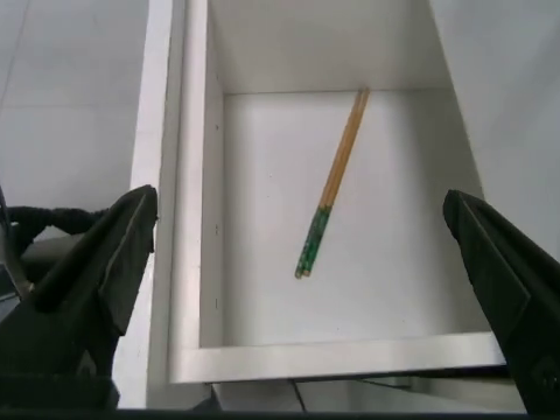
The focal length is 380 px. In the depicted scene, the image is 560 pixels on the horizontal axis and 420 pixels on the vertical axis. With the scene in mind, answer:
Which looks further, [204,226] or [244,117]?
[244,117]

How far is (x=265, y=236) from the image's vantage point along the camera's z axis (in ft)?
1.26

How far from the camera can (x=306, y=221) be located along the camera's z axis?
0.39 metres

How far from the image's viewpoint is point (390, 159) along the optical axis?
41.7cm

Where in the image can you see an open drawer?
(183, 210)

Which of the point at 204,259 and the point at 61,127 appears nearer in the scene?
the point at 204,259

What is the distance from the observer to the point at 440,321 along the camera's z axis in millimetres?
352

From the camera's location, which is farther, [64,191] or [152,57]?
[64,191]

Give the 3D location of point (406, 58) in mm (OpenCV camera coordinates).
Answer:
(139, -167, 418)

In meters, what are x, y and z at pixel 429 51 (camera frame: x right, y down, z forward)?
(0.163, -0.173, 0.414)

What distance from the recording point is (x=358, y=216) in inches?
15.36

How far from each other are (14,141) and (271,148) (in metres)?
0.76

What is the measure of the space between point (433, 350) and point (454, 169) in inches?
9.93

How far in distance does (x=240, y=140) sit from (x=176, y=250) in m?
0.21

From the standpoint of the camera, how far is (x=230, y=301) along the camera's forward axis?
0.36 meters

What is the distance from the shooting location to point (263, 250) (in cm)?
37.8

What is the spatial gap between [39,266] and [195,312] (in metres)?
0.42

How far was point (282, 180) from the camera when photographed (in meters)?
0.41
